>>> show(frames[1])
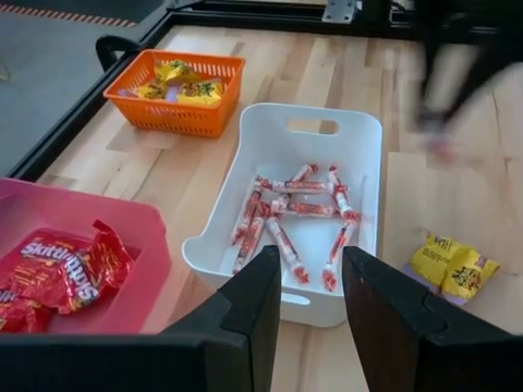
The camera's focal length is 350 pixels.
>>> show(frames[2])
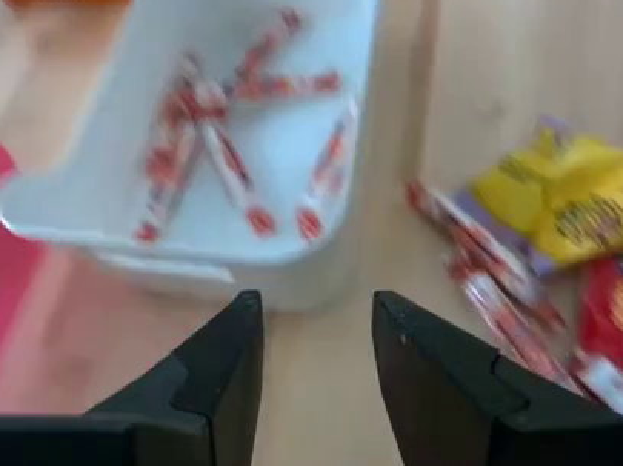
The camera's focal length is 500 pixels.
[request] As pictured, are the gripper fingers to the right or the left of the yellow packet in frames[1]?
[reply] Left
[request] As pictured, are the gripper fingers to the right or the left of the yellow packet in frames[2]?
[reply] Left
